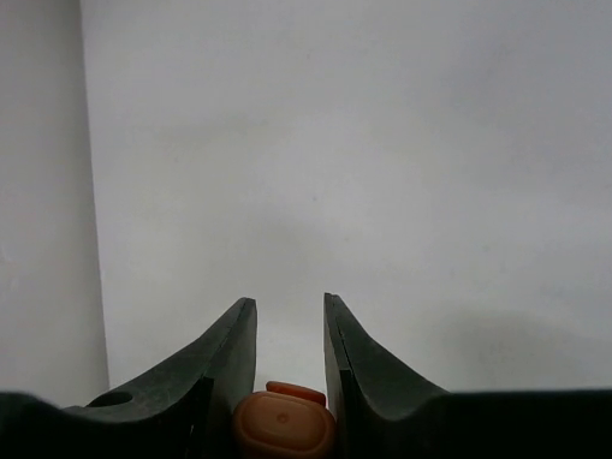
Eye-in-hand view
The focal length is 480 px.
Prompt: Tell me the distance from the camera to the spot at pixel 141,248. Answer in centimetres.
Response: 57.3 centimeters

Prompt: Which is closer to the camera if you compare the spot at pixel 160,238 and the spot at pixel 552,304?
Response: the spot at pixel 552,304

Prompt: What's the distance to the spot at pixel 180,344 from the camera position? Answer in centimetres.
Response: 52.2 centimeters

